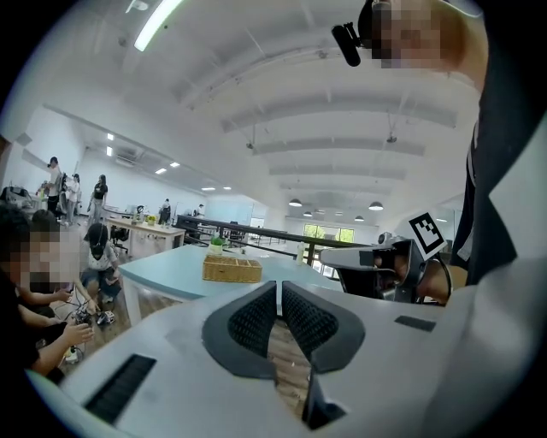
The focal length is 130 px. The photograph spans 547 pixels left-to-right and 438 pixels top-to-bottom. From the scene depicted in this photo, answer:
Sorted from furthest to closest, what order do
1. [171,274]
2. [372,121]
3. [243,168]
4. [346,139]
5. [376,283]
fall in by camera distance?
[243,168] → [346,139] → [372,121] → [171,274] → [376,283]

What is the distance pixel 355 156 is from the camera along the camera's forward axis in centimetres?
336.9

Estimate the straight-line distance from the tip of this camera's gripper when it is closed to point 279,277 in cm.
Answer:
72.9

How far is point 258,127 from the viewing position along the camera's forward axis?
304.5 cm

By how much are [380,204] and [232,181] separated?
4879mm

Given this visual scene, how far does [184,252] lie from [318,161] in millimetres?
4584

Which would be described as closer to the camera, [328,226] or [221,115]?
[221,115]

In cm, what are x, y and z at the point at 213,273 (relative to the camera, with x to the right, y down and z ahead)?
(-29.6, 26.1, 55.6)

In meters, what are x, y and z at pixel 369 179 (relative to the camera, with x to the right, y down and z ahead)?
(3.480, -1.457, 4.040)

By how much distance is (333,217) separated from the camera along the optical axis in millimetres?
5949

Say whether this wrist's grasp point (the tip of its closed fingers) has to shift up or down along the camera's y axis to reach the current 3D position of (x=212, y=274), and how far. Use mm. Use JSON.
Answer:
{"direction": "down", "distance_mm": 212}

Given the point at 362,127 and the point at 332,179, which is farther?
the point at 332,179

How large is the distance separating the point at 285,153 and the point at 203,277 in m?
4.420

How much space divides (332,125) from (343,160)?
148.3 cm

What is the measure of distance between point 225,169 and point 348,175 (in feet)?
13.813

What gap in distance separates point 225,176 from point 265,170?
2.324 m

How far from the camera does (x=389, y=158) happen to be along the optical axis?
9.421ft

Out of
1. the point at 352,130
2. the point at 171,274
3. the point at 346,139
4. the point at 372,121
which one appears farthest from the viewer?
the point at 346,139

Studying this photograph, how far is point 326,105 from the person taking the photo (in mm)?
1998

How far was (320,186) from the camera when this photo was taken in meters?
5.486

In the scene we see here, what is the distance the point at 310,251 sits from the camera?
1.362m

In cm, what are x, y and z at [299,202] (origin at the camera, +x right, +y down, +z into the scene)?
(93.3, -62.7, 487.3)

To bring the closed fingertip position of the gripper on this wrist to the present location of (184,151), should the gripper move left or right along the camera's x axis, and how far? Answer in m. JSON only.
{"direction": "left", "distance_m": 2.002}

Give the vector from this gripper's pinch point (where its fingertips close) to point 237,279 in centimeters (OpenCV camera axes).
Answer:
(-19.9, 25.3, 49.2)

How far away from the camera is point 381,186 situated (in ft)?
13.834

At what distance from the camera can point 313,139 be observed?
335.8 cm

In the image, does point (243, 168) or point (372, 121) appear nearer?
point (372, 121)
